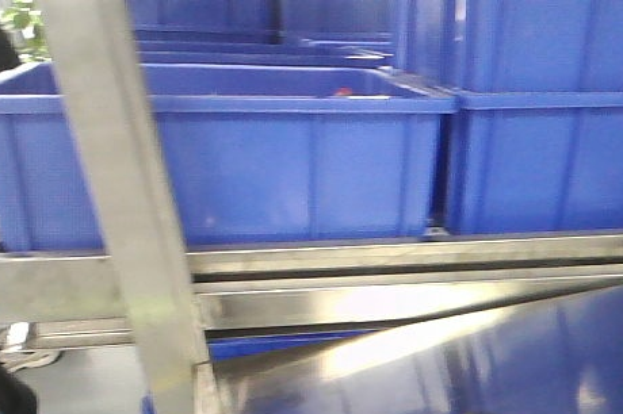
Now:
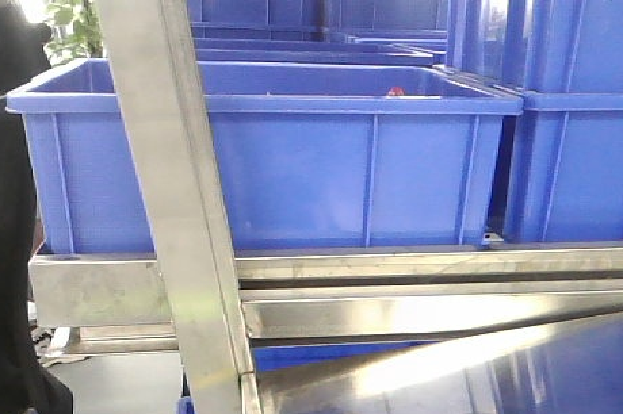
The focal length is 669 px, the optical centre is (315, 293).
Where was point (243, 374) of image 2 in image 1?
[197, 364]
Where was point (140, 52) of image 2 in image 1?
[88, 54]
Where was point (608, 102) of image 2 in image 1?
[537, 100]
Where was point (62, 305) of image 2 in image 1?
[19, 301]
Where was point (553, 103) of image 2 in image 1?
[485, 102]
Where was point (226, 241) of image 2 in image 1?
[176, 237]
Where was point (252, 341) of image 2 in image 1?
[206, 332]
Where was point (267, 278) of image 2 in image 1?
[218, 271]
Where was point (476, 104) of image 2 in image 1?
[412, 103]
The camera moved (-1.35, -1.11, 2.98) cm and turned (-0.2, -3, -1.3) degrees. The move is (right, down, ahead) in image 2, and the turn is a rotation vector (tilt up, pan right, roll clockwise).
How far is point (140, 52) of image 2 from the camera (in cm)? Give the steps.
In image 1: (88, 54)
Lens distortion: small
Corrected for the turn = (88, 54) rotated by (0.2, 3, 1.3) degrees = (132, 51)
Parallax in x = 132 − 140 = -8 px, too small to triangulate
Depth by eye ≈ 52.0 cm
